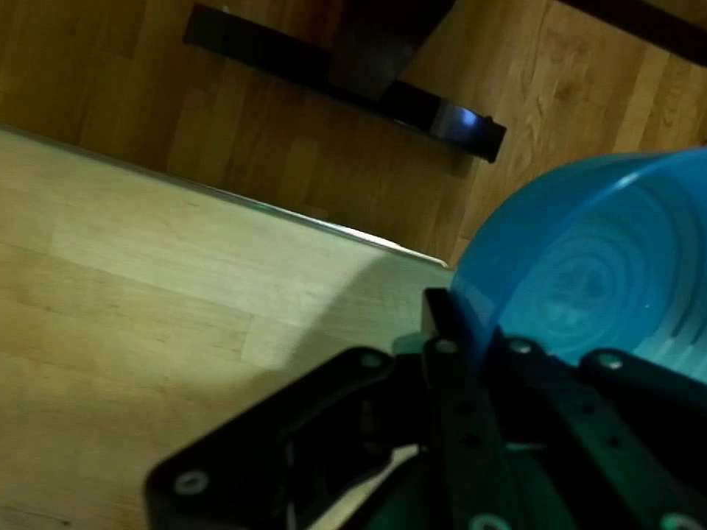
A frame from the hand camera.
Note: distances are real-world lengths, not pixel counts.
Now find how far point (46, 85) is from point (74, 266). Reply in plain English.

My estimate is 103.7 cm.

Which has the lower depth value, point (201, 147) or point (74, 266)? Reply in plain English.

Point (74, 266) is closest.

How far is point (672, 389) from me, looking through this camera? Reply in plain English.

Estimated at 11.1 cm.

